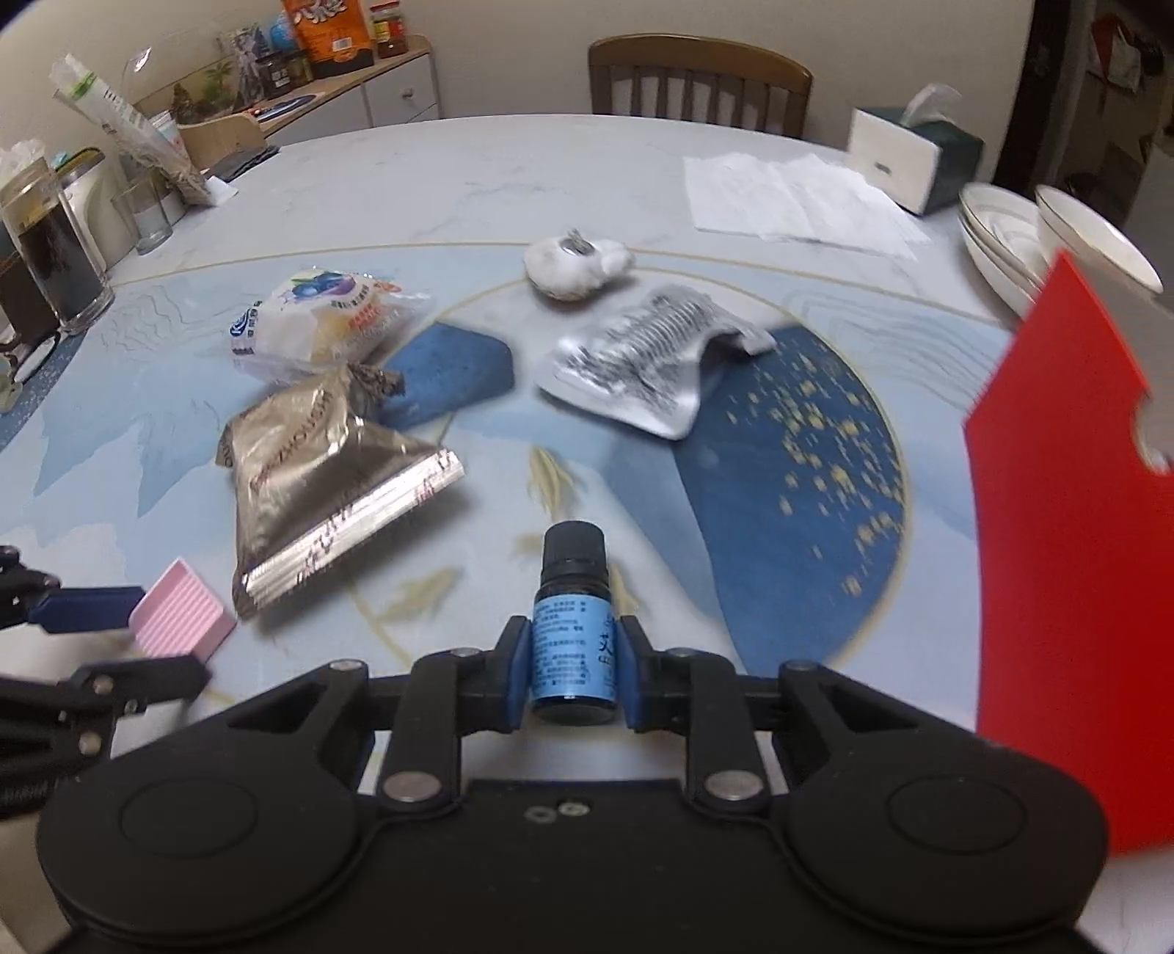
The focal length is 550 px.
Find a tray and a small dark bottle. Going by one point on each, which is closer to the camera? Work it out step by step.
Tray: at (180, 613), depth ≈ 17.2 cm
Small dark bottle: at (573, 588), depth ≈ 14.2 cm
Depths: 14.2 < 17.2
Closer to the camera: small dark bottle
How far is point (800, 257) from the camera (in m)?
0.30
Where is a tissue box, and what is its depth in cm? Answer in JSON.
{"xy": [910, 158], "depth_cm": 32.1}
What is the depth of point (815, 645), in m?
0.17
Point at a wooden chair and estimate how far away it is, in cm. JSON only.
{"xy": [698, 78], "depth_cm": 85.6}
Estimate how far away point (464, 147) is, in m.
0.44
